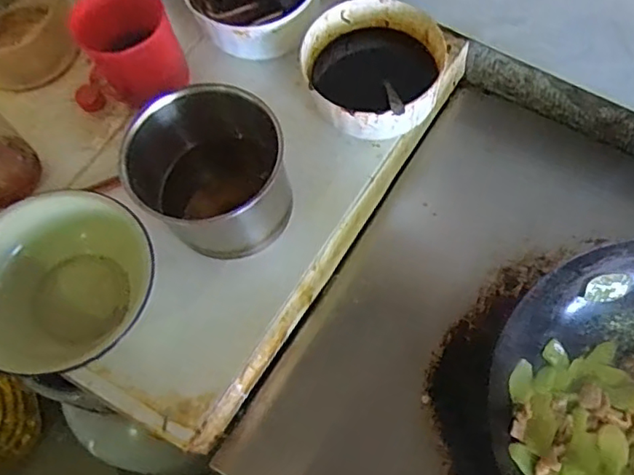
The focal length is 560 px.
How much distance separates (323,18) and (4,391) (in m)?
1.170

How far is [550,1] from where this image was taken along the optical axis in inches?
25.58

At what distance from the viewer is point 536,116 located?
2.741 ft

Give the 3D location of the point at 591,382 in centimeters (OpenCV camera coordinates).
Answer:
(31.4, 16.5, 57.9)

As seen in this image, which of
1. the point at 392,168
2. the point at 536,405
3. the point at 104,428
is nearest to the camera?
the point at 536,405

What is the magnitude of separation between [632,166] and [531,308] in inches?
13.86

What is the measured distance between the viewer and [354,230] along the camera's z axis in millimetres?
720

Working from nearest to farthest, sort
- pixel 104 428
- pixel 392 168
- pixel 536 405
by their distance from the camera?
1. pixel 536 405
2. pixel 392 168
3. pixel 104 428

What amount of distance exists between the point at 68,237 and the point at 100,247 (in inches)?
1.31

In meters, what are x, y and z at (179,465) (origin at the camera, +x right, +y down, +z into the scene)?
(-0.228, 0.392, 0.953)

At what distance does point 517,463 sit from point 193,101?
0.512 m

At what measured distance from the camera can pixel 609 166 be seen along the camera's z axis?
2.594 ft

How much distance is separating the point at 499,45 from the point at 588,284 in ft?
1.104

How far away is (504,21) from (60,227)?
572 millimetres

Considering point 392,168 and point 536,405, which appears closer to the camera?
point 536,405

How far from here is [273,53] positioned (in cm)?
78.6

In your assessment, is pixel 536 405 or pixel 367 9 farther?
pixel 367 9

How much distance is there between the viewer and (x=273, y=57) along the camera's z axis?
31.23 inches

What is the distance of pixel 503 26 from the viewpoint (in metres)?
0.717

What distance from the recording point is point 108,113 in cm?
80.7

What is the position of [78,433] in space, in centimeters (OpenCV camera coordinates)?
(-37.0, 31.9, 93.0)

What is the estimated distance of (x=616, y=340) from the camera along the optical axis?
2.005 ft
